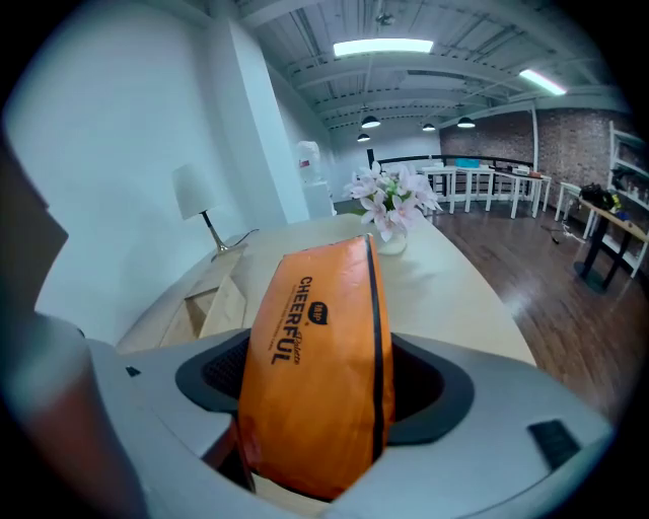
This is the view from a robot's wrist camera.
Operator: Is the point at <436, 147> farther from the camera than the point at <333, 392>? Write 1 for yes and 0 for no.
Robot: 1
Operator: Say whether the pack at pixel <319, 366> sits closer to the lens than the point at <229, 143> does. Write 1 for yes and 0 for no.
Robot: 1
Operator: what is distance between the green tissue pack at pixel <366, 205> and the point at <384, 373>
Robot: There isn't a green tissue pack in this view.
